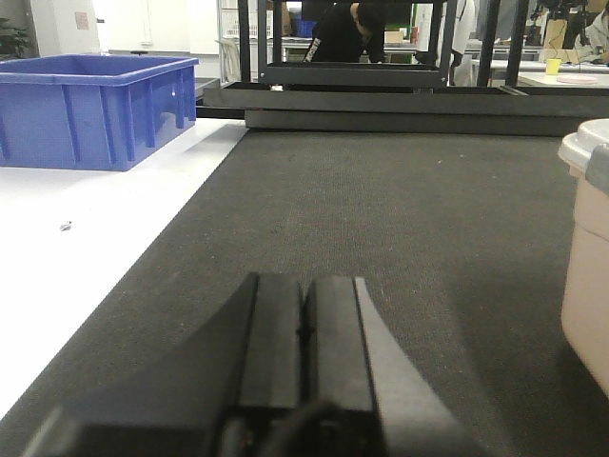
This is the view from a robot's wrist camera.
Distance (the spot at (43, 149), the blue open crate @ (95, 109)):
12.0 cm.
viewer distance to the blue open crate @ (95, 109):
74.0 cm.
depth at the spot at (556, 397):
29.5 cm.
